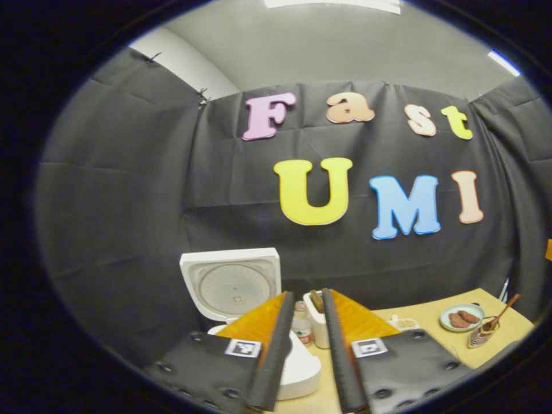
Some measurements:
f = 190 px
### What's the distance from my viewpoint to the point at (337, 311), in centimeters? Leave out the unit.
10.4

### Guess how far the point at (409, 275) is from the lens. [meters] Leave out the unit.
0.664

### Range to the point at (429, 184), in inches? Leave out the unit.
25.7

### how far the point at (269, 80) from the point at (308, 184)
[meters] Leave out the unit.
2.150

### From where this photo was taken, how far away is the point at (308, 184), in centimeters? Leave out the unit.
83.8

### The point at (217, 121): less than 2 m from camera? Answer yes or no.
yes

